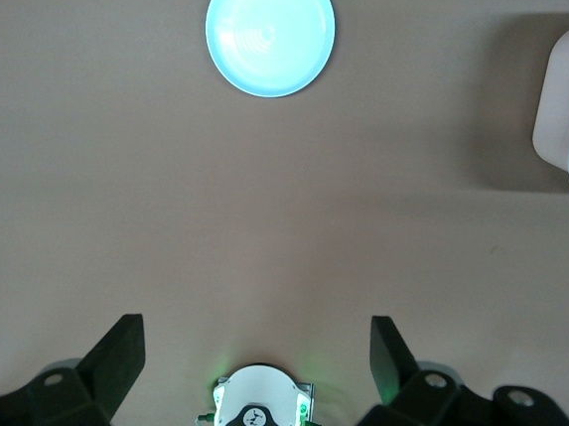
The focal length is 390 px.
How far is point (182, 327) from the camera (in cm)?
72.4
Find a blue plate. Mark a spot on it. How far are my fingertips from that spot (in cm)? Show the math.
Where the fingertips would meet: at (257, 337), depth ≈ 16.4 cm
Blue plate: at (270, 24), depth ≈ 55.6 cm
Ahead = object depth - fingertip depth = 55.6 - 16.4 = 39.2 cm
Right of the fingertips ≈ -0.5 cm
Down from the fingertips ≈ -30.5 cm
Distance = sqrt(ahead^2 + right^2 + down^2) = sqrt(39.2^2 + (-0.5)^2 + (-30.5)^2) = 49.7 cm
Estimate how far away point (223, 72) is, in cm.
57.0
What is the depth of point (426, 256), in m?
0.65
